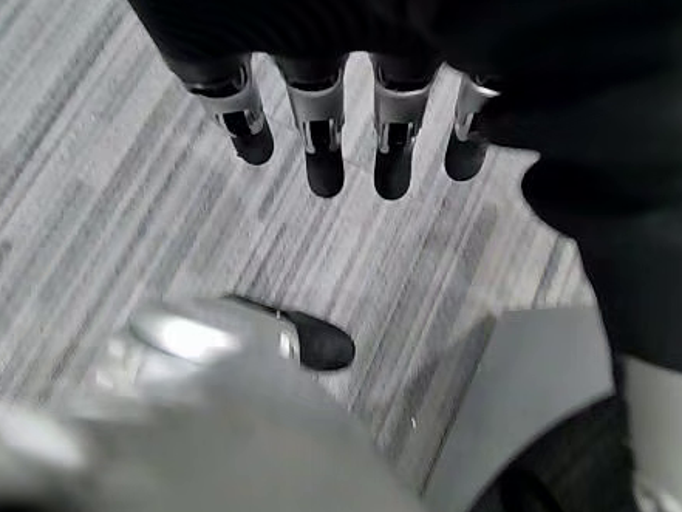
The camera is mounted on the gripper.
A string stretched from point (x=180, y=198) to point (x=537, y=235) would measure 436mm.
Point (x=537, y=235) appears at a camera distance of 607mm.
Point (x=483, y=235) lies at roughly 596mm from the camera.
From where the picture was taken, point (x=22, y=308) is about 522mm away.
